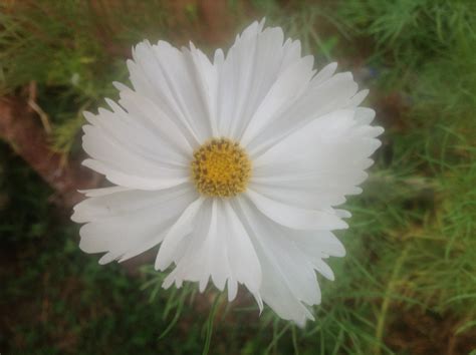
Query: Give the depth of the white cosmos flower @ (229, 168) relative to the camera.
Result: About 18.6 centimetres.
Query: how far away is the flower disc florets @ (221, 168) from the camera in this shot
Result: It's about 18.5 centimetres away.
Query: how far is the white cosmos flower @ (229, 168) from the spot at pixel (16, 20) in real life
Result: Estimated: 10.6 centimetres.
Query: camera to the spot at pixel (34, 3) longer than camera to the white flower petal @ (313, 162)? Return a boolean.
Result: true
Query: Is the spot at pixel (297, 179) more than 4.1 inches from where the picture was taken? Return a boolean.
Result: true
